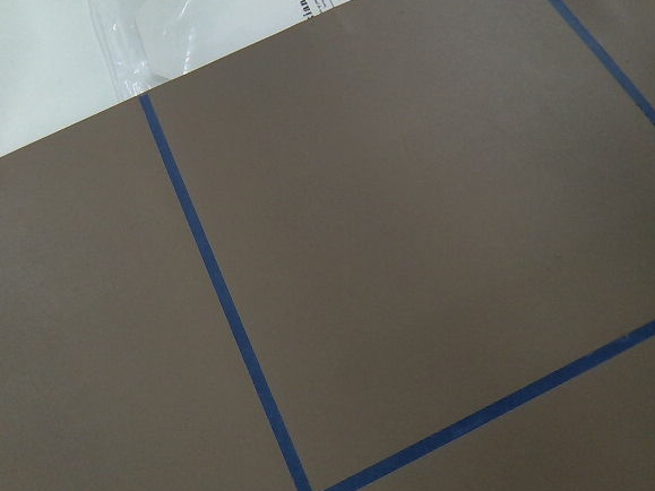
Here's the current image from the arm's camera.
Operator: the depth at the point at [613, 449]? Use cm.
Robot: 37.4
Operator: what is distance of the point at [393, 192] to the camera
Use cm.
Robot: 45.7
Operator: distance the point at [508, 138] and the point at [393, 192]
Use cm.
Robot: 11.4
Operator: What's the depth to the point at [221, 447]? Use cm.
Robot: 39.8
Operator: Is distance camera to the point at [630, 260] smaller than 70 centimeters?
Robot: Yes.
